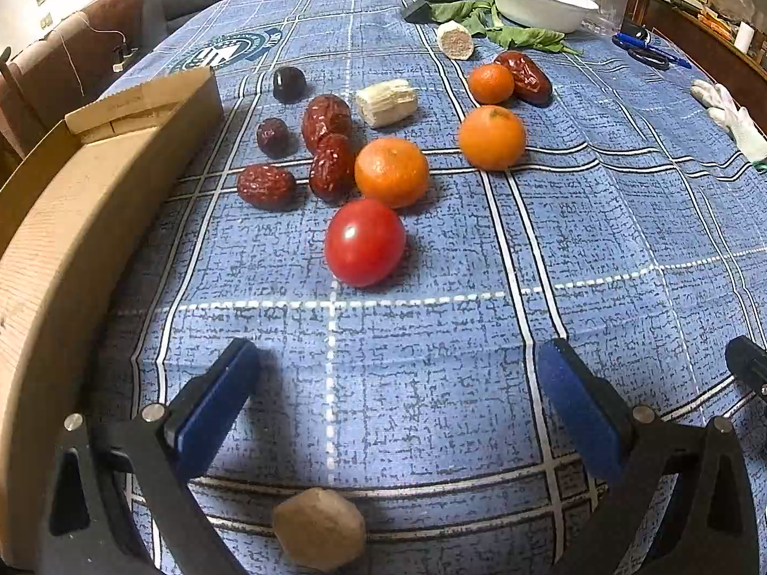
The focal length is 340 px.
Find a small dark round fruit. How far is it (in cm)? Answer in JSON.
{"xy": [289, 83], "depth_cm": 20.3}
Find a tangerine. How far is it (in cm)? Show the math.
Position in the image: (391, 172)
Opposite edges: (354, 173), (429, 173)
Apparent size = 429 − 354 = 75 px
Physical size ≈ 3.2 cm
Depth = focal length × physical size ÷ apparent size = 340 × 3.2 ÷ 75 = 14.5 cm
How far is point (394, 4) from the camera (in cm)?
35.5
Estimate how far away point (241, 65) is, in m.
0.259
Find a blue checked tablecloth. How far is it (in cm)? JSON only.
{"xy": [621, 251], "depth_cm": 13.6}
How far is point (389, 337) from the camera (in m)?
0.115
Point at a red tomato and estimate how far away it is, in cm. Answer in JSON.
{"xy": [365, 242], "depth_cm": 11.2}
